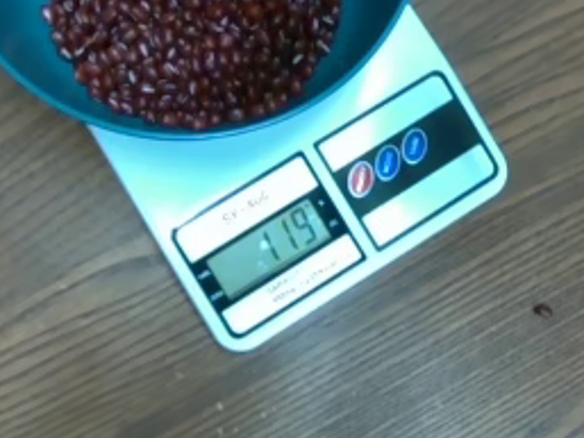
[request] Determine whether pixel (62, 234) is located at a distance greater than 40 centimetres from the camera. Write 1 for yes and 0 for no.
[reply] 0
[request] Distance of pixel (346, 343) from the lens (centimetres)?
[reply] 33.7
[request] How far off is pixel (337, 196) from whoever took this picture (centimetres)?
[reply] 32.6
